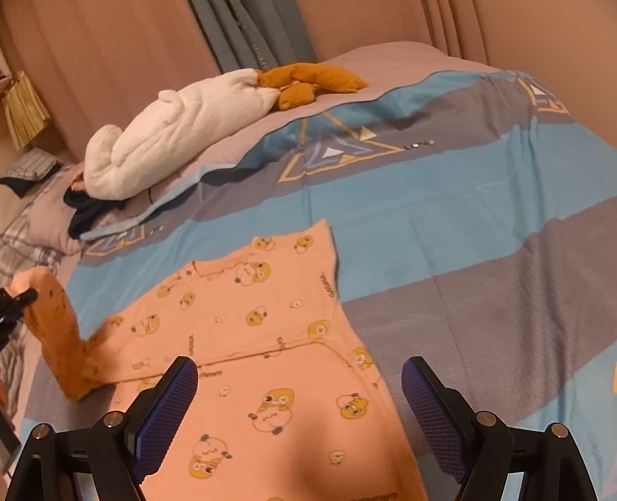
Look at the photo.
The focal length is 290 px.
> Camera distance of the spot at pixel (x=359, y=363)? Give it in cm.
23.1 centimeters
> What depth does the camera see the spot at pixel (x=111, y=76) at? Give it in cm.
102.0 centimeters
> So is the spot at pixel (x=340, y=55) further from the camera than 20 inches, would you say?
yes
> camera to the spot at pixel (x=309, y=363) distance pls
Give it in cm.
25.2 centimeters
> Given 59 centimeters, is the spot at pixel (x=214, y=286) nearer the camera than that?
yes
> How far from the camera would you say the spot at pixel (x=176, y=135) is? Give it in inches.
22.8 inches
